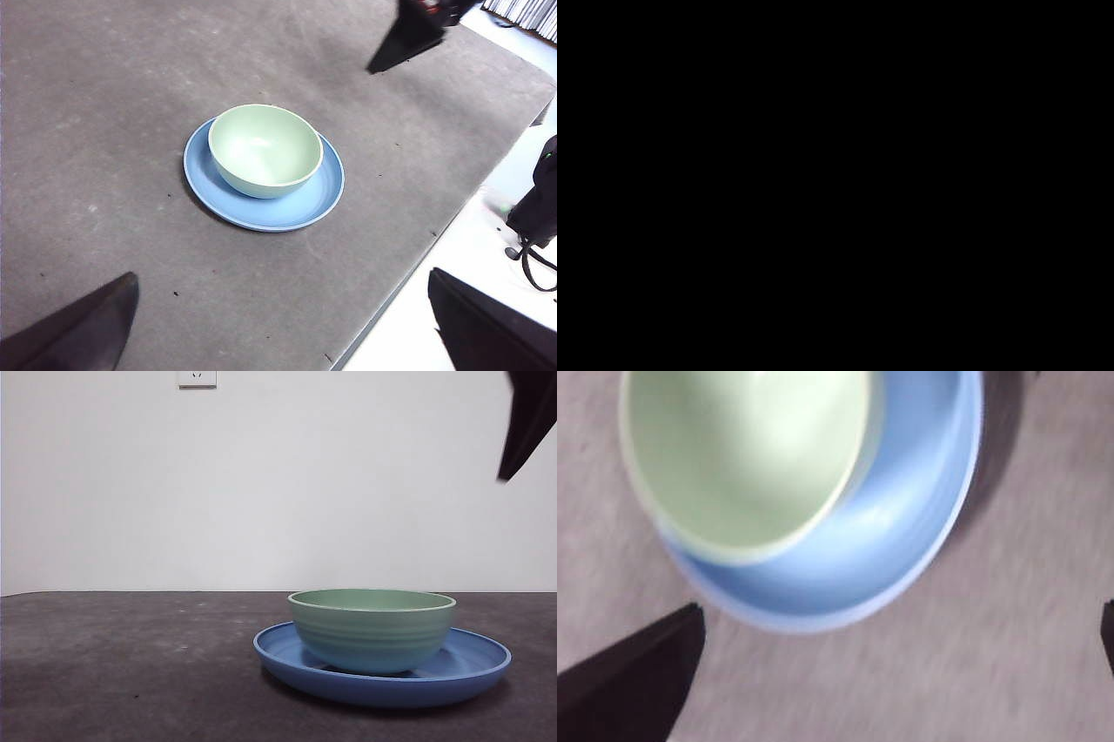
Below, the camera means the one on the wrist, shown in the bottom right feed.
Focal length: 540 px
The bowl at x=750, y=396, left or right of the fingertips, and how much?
8.4 centimeters left
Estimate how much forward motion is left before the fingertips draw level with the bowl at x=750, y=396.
approx. 19.3 centimeters
